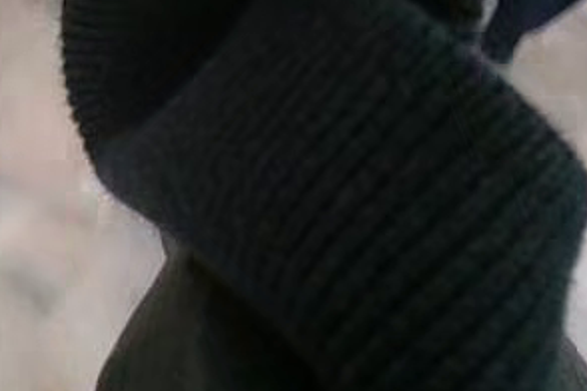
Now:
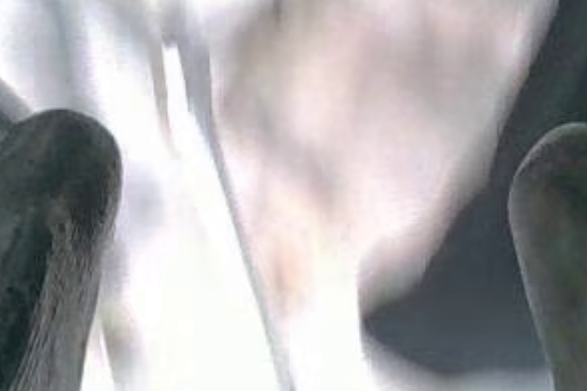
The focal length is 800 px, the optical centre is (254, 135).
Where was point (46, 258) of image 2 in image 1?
on the gripper
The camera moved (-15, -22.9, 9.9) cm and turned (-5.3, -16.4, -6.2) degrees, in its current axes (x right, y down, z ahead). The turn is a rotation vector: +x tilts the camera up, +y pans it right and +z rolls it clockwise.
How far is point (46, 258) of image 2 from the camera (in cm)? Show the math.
In image 1: it moves with the camera, so can't triangulate
Depth by eye ≈ 7.1 cm
